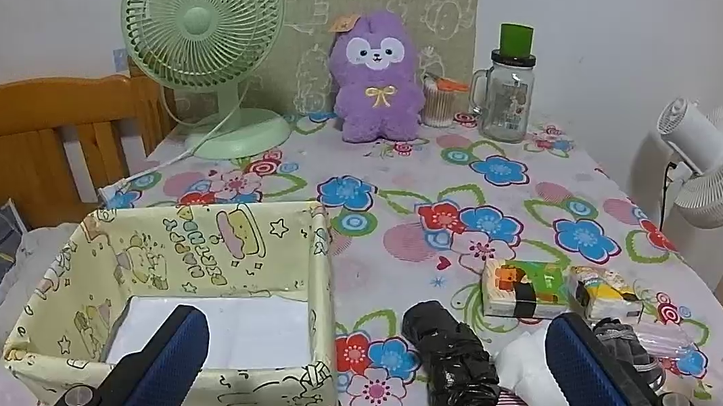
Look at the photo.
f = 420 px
Which direction, left or right, would the green fan need to go to end up on the other side of the purple plush as seen by the camera?

right

If the green fan had to be moved to sit on the centre marker, should it go right or left?

right

Someone directly in front of the camera, looking back at it, wants to face the yellow printed fabric box seen at (207, 251). Should they turn right or left?

right

Someone facing the camera is told to glance toward the yellow printed fabric box seen at (207, 251). With 12 o'clock straight ahead, should they glance nearer 3 o'clock or 9 o'clock?

3 o'clock

